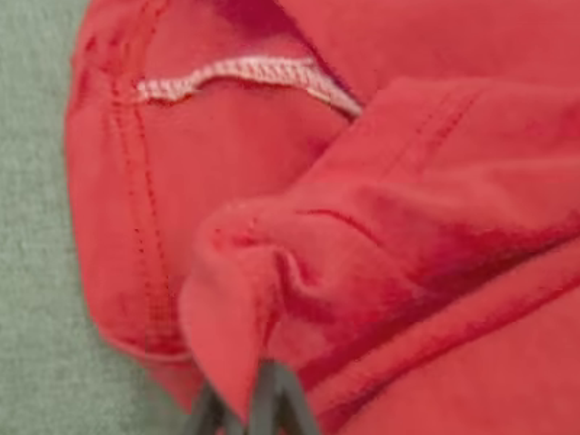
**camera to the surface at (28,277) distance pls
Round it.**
14 cm

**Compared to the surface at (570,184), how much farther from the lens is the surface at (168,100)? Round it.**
4 cm

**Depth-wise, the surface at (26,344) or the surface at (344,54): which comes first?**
the surface at (26,344)

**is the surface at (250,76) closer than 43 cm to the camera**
yep

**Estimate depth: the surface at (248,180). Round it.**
16 cm

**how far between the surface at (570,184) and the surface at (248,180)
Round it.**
7 cm

